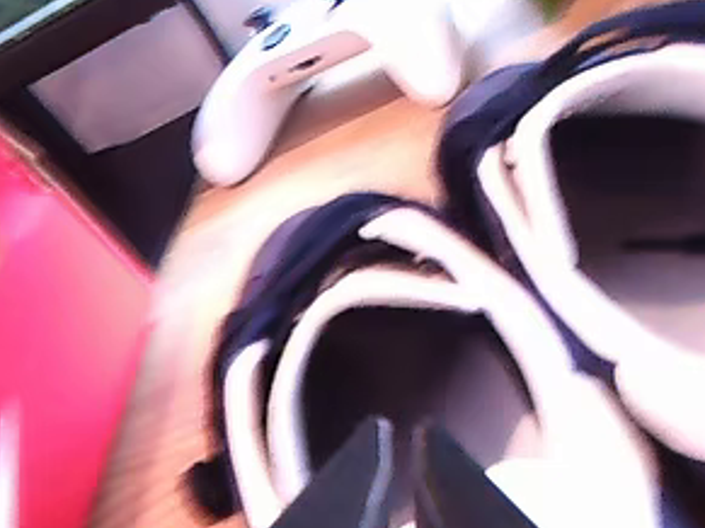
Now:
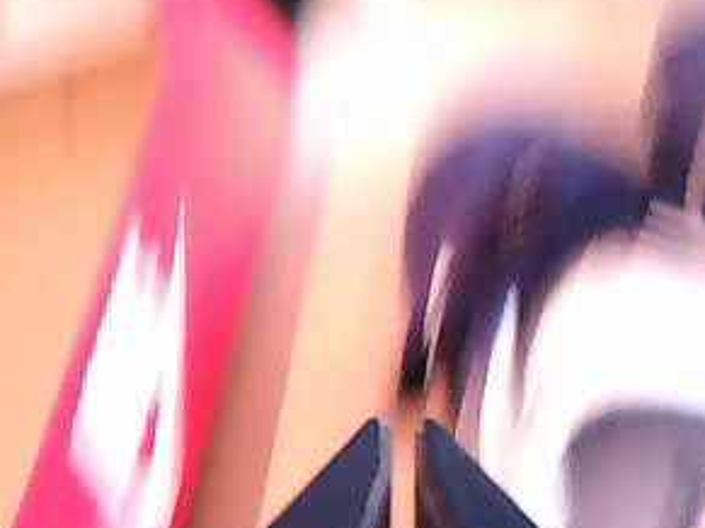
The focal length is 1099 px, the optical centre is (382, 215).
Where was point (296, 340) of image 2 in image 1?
[147, 509]
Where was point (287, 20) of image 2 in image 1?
[151, 251]
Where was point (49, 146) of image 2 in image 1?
out of view
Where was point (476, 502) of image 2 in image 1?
on the gripper
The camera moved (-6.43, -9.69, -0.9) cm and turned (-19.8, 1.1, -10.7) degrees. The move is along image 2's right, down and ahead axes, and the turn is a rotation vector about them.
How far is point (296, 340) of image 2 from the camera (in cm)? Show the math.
Match in image 1: (147, 509)
Lens distortion: small
Without the rotation = (147, 509) rotated by (19.8, -1.1, 10.7) degrees = (116, 75)
Disparity in y = 75 - 340 = -265 px
Pixels from centre = 75 - 215 = -140 px
Depth = (focal length * move down - pixels from centre * move ahead) / disparity = (1099 * (-9.69) - (-140) * (-0.9)) / (-265) = (-10649.31 - 126) / (-265) = -10775.31 / (-265) = 40.7 cm
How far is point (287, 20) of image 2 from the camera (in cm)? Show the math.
Match in image 1: (151, 251)
Lens distortion: small
Without the rotation = (151, 251) rotated by (19.8, -1.1, 10.7) degrees = (149, -189)
Disparity in y = -189 - 20 = -209 px
Pixels from centre = -189 - 215 = -404 px
Depth = (focal length * move down - pixels from centre * move ahead) / disparity = (1099 * (-9.69) - (-404) * (-0.9)) / (-209) = (-10649.31 - 363.6) / (-209) = -11012.91 / (-209) = 52.7 cm
